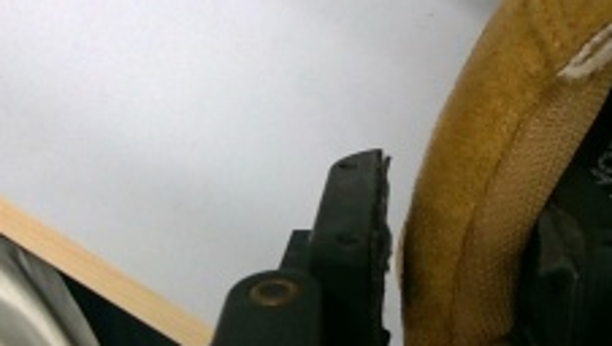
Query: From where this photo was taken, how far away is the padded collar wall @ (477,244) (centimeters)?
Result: 8.4 cm
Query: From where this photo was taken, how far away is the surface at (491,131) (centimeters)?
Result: 7.9 cm
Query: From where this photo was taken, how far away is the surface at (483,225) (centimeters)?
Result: 8.3 cm
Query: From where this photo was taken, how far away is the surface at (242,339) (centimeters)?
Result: 6.9 cm
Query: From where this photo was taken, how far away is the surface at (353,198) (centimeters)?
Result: 9.5 cm
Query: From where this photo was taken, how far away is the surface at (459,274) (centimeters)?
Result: 8.5 cm
